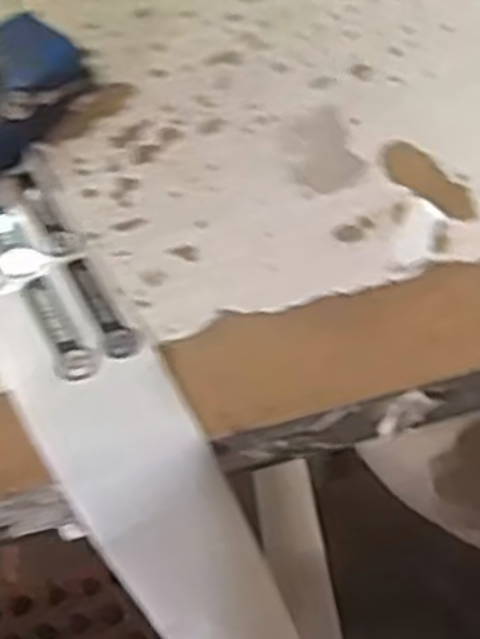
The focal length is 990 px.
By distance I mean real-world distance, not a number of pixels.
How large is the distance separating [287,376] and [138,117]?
156 mm

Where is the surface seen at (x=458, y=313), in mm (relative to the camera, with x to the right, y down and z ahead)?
(89, -2, 399)

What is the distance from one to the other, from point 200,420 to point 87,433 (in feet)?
0.145

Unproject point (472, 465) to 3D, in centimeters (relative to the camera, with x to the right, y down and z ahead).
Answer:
(21.0, 13.2, 87.7)

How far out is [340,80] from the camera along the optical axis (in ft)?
1.535

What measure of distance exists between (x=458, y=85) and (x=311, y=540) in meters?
0.558

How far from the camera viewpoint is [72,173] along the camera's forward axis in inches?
17.95

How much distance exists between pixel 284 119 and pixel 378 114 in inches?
1.68

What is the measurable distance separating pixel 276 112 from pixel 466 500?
0.526 meters

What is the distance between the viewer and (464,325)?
0.398 metres

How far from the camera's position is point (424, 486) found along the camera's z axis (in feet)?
2.908

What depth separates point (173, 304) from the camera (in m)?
0.412

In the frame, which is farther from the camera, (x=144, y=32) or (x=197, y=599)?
(x=144, y=32)

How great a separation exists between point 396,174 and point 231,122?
82mm

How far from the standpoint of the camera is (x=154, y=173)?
17.83 inches

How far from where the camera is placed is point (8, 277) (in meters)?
0.425

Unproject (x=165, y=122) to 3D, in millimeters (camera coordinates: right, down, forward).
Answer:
(-34, -90, 469)

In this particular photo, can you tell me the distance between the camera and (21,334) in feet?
1.334

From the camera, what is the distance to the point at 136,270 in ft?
1.385
